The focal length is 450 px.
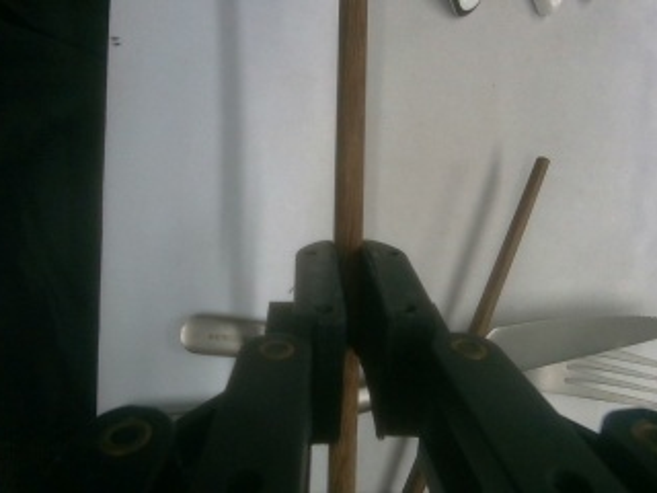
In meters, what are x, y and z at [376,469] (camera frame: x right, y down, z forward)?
(0.018, 0.084, 0.169)

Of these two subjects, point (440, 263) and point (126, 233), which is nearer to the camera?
point (126, 233)

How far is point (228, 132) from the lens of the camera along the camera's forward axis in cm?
14.5

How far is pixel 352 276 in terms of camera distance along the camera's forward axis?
0.099 meters

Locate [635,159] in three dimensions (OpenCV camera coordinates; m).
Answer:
(0.136, -0.039, 0.204)

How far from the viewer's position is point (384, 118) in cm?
16.3

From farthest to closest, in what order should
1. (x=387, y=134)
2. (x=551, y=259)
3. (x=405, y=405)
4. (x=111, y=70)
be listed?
(x=551, y=259) > (x=387, y=134) > (x=111, y=70) > (x=405, y=405)

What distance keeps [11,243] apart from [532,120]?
0.683ft

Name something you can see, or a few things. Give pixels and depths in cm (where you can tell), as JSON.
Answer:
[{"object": "brown stick", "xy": [350, 122]}, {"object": "fork", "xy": [623, 378], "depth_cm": 20.8}]

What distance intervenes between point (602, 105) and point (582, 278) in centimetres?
7.5

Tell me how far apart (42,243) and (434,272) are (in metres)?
0.149

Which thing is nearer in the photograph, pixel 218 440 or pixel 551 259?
pixel 218 440

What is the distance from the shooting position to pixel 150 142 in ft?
0.449

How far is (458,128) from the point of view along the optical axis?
17.3 cm

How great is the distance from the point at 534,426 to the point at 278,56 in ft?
0.437

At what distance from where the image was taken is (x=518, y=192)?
18.4 cm

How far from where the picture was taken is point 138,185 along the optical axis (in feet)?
0.448

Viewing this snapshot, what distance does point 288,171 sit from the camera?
15.2 cm
